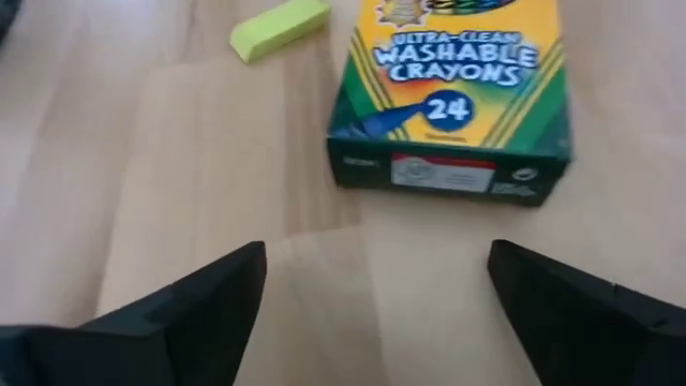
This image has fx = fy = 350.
Q: Which way and how far, on each of its three axes, should the hand travel to reach the yellow-green crayon box at (451, 121)?
A) left 2 centimetres, up 4 centimetres, forward 1 centimetre
B) left 2 centimetres, down 4 centimetres, forward 1 centimetre
C) right 2 centimetres, down 4 centimetres, forward 1 centimetre
D) right 2 centimetres, up 4 centimetres, forward 1 centimetre
A: D
